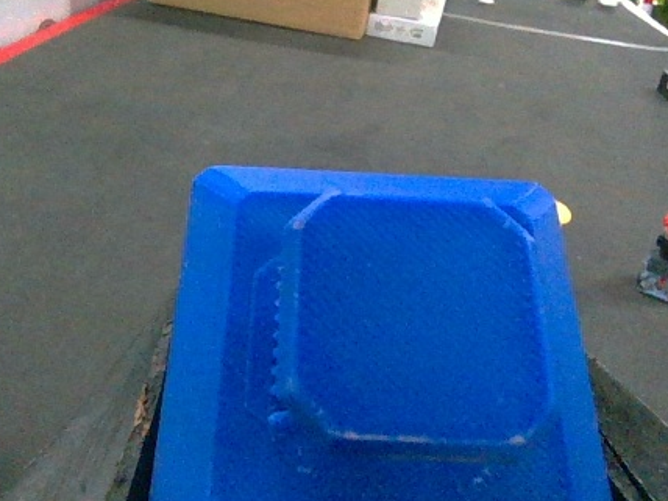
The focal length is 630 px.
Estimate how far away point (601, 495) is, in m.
0.064
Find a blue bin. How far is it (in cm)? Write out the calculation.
Position in the image: (378, 369)
Edges: (172, 348), (581, 348)
Size in the image = 581 - 172 = 409 px
Physical size ≈ 4.5 cm
Distance = focal length * physical size / size in the image = 630 * 4.5 / 409 = 6.9 cm
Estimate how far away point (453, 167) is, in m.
0.813
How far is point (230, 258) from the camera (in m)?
0.069
